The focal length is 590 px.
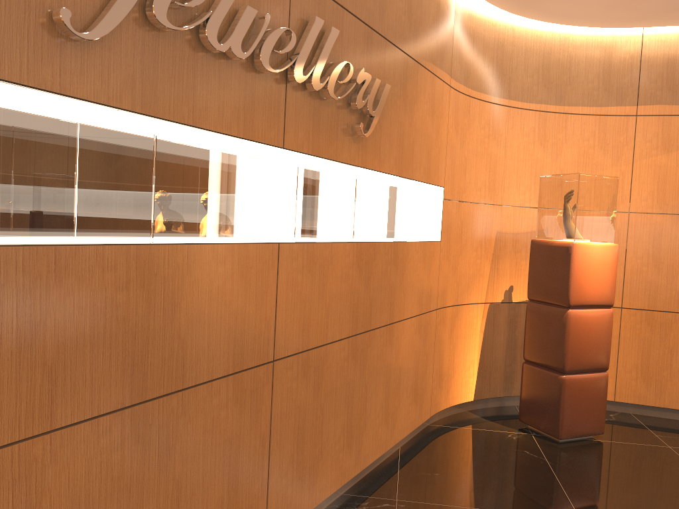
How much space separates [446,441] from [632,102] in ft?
10.8

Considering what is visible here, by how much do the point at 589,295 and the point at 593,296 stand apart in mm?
35

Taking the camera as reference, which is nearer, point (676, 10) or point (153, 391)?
point (153, 391)

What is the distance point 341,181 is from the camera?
299cm

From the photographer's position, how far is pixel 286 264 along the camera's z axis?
259cm

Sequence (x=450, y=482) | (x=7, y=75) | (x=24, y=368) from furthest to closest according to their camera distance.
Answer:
(x=450, y=482)
(x=24, y=368)
(x=7, y=75)

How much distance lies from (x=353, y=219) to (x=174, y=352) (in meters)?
1.39

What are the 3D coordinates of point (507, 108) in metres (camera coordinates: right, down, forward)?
(1.41, -1.23, 4.94)

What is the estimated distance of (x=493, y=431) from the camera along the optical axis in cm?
455

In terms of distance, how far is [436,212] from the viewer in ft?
14.1

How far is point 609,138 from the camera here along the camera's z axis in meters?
5.11

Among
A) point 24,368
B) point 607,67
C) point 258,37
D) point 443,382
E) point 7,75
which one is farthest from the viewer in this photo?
point 607,67

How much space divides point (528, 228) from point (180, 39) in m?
3.87

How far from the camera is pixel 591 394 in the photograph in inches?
173

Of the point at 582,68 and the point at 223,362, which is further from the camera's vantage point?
the point at 582,68

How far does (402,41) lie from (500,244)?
2160mm

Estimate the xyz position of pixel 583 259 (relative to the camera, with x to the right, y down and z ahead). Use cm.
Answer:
(177, 4, 428)

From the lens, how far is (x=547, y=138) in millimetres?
5098

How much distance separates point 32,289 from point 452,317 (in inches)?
142

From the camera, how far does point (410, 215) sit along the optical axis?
3.84m

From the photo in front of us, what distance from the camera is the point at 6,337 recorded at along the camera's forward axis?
149cm

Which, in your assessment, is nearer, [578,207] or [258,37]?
[258,37]

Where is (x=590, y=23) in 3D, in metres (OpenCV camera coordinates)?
(2.09, -1.92, 4.89)
